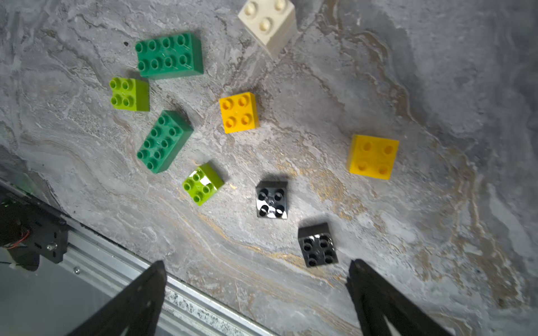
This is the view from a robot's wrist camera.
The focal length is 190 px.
The distance from the camera to the lime brick seen at (202, 183) is 20.3 cm.
The vector from the lime brick seen at (202, 183) to the dark-green rectangular plastic brick seen at (169, 55) has a length of 12.4 cm.
The lime brick seen at (202, 183) measures 3.6 cm across.
Along the camera's viewing axis, the dark-green rectangular plastic brick seen at (169, 55) is 18.6 cm out.
